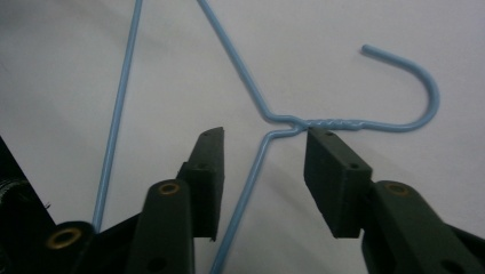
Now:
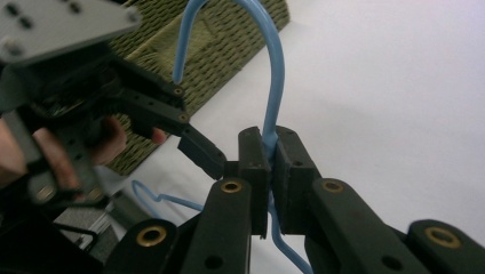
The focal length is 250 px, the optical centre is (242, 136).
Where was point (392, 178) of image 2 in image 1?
[360, 22]
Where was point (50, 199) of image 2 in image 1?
moved
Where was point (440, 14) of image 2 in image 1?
out of view
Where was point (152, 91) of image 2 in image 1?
moved
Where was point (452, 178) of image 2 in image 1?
[425, 26]
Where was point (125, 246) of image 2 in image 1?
on the gripper
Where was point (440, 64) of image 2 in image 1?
out of view
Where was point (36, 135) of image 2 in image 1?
out of view
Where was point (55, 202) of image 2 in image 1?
moved
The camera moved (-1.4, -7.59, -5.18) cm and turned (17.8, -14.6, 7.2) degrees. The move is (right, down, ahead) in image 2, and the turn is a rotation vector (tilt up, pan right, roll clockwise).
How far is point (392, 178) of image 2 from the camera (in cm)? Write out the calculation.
Match in image 1: (360, 22)
Lens distortion: small
Without the rotation = (360, 22) rotated by (-17.8, 14.6, -7.2) degrees = (420, 78)
Shift in y = 78 - 178 = -100 px
Pixels from centre = 78 - 136 = -58 px
Depth = (focal length * move down - pixels from centre * move ahead) / shift = (250 * (-7.59) - (-58) * (-5.18)) / (-100) = (-1897.5 - 300.44) / (-100) = -2197.94 / (-100) = 22.0 cm
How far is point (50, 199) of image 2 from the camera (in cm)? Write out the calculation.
Match in image 1: it moved, so can't triangulate
Depth by eye ≈ 12.6 cm
